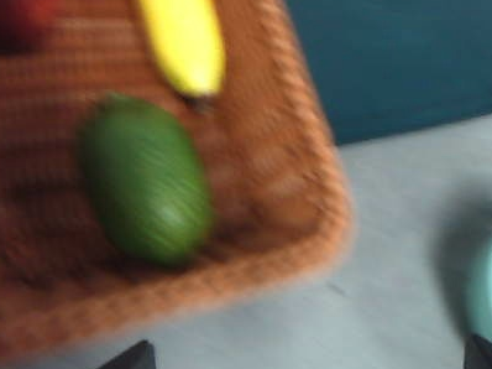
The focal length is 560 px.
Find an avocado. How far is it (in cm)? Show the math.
Pixel: (147, 187)
Opposite edges: (117, 95), (173, 264)
Apparent span = √((173 - 117)² + (264 - 95)²) = 178 px
True span ≈ 8.7 cm
Distance from the camera = focal length × true span / apparent span = 560 × 8.7 / 178 = 27.4 cm
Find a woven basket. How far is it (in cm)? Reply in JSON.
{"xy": [19, 274], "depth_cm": 27.3}
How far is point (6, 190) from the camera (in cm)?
28.1
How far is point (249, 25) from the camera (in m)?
0.310
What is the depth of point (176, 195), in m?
0.256
